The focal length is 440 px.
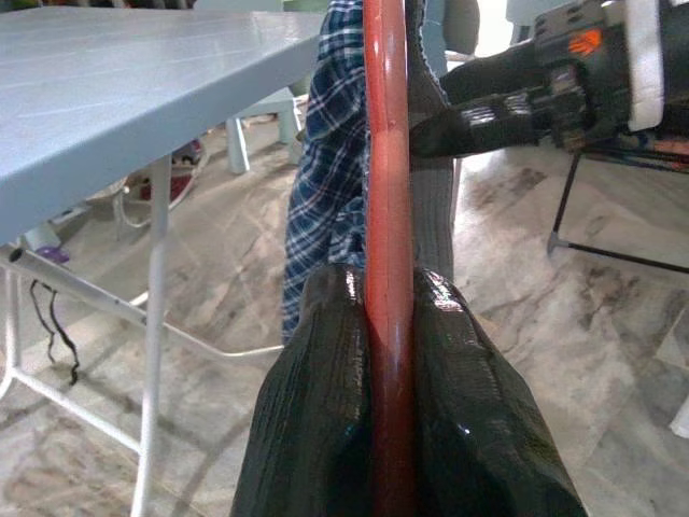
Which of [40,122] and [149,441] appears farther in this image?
[149,441]

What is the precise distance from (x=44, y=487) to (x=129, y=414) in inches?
7.16

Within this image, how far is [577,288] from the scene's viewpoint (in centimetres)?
122.6

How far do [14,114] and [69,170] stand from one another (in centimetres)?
13.0

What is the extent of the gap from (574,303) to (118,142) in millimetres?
1171

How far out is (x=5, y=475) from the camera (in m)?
0.851

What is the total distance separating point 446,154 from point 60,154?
0.267 m

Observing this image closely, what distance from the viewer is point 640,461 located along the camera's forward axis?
84.9cm

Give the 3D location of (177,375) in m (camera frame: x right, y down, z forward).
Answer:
(-0.405, 0.275, 1.016)

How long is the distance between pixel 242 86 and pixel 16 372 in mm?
806

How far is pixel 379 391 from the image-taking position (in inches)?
2.67

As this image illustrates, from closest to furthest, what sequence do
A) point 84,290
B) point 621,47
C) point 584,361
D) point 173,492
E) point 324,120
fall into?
point 621,47 < point 324,120 < point 84,290 < point 173,492 < point 584,361

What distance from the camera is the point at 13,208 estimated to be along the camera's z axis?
27.9 cm

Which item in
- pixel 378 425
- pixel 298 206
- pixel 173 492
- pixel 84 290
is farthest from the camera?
pixel 173 492

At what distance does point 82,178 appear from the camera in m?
0.315

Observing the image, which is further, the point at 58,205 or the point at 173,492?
the point at 173,492

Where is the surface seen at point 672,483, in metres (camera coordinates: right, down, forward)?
(0.601, 0.422, 0.821)

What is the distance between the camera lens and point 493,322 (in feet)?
3.707

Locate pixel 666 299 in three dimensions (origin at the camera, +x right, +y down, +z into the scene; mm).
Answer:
(856, 114, 1181)

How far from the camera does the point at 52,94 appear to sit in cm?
42.0

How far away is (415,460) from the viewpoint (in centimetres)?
6.5

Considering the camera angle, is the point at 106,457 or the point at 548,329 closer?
the point at 106,457
